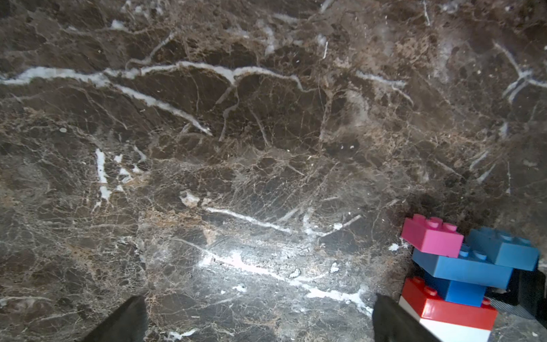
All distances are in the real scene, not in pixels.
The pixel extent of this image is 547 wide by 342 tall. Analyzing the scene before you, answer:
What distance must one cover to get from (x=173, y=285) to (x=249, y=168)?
0.122 m

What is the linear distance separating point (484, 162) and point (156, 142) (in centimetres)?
30.7

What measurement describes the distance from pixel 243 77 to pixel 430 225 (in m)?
0.197

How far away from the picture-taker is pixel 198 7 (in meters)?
0.178

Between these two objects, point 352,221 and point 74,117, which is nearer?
point 74,117

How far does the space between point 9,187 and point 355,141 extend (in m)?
0.287

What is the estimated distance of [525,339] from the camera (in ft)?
0.909

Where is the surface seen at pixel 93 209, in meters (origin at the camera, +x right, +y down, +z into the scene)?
(-0.150, 0.030, 0.179)

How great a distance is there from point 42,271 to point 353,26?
0.326m

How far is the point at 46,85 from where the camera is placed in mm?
164

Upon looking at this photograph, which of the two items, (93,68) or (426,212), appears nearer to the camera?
(93,68)

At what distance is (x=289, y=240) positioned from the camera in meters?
0.212

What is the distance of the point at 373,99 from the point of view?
0.692 ft

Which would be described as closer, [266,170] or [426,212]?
[266,170]

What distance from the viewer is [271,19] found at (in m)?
0.188

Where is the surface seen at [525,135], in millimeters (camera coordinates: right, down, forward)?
(246, -32, 242)

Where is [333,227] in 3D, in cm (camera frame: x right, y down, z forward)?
(5.6, 5.0, 21.8)

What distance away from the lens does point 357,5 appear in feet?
0.654

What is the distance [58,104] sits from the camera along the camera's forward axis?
6.56 inches

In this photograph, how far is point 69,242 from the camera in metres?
0.179

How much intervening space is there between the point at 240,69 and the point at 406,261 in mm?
234
